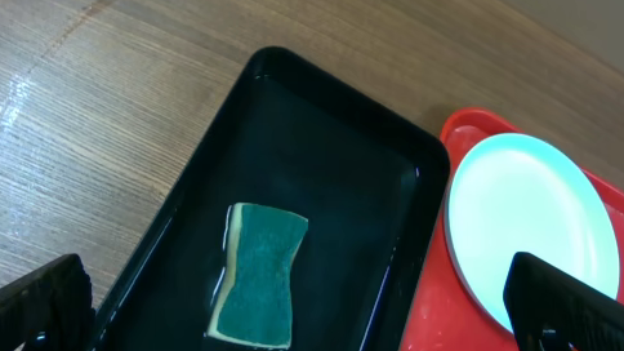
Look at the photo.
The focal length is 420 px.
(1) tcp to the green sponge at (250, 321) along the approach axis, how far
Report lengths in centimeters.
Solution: 11.6 cm
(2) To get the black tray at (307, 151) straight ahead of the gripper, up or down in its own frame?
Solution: down
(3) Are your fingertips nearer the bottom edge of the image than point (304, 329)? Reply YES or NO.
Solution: NO
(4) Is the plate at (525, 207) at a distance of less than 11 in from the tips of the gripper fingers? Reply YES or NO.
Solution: NO
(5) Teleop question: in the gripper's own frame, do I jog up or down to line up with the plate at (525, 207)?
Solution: down
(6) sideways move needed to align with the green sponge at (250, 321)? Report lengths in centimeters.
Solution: left 3.0 cm
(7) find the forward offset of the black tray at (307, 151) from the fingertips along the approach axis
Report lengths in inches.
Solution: 9.3 in
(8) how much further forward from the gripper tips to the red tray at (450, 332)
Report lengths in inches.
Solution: 6.3 in
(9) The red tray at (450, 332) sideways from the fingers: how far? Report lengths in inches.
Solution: right 4.9 in
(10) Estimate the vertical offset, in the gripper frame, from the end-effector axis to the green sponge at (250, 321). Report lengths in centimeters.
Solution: down 15.8 cm
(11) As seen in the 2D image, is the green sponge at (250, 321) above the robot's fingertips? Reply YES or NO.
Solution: NO
